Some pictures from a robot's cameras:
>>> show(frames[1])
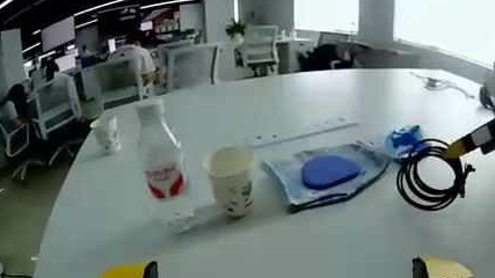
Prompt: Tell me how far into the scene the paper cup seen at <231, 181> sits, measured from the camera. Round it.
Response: Approx. 0.29 meters

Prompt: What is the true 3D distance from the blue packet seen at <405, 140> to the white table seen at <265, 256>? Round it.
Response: Approx. 0.38 meters

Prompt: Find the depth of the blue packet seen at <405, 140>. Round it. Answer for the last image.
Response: Approx. 0.48 meters

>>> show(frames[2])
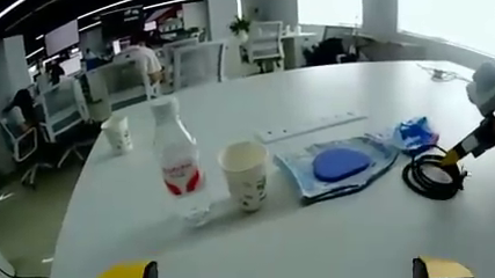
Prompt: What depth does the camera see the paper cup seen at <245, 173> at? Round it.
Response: Approx. 0.30 meters

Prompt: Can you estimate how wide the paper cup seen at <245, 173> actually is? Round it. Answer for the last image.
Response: Approx. 0.05 meters

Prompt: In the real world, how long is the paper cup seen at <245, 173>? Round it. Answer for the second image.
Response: Approx. 0.10 meters

